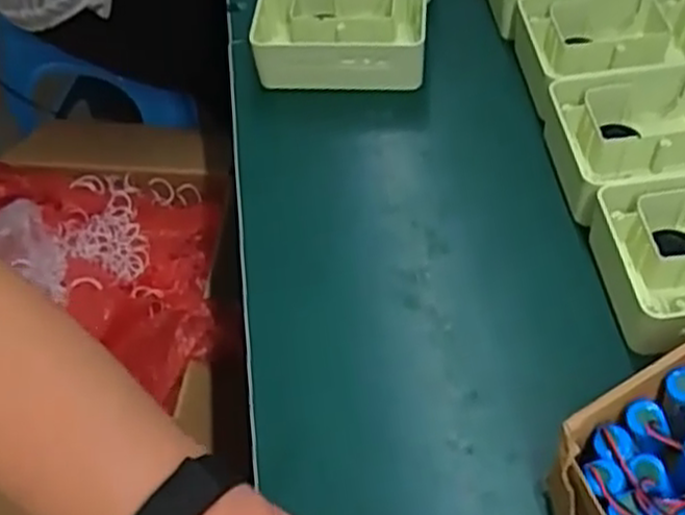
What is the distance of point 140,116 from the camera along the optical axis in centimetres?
133.1

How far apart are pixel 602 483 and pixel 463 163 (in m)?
0.309

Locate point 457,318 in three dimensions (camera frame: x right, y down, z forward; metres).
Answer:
(0.077, 0.041, 0.531)

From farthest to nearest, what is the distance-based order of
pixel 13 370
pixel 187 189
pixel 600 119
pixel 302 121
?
pixel 187 189 → pixel 302 121 → pixel 600 119 → pixel 13 370

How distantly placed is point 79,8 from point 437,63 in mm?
596

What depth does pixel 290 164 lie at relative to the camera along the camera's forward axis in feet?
2.166

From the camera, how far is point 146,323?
40.18 inches

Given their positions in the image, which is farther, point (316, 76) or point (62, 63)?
point (62, 63)

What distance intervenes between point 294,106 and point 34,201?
23.38 inches

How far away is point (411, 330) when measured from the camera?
53.4cm

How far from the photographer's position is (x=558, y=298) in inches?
21.55

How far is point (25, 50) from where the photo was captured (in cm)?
121.7

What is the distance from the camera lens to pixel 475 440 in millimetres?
476

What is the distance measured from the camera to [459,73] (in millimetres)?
707

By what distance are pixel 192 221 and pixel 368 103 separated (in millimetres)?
501

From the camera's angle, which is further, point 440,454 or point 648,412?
point 440,454

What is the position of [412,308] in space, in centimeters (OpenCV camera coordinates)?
(4.8, 3.4, 53.8)

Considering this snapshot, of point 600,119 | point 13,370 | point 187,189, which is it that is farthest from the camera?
point 187,189

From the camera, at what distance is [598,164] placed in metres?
0.575

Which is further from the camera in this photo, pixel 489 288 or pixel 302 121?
pixel 302 121

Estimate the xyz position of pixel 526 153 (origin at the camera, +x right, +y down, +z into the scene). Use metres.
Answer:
(0.149, -0.084, 0.640)

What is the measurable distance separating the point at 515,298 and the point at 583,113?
6.07 inches

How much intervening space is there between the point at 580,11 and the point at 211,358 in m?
0.581
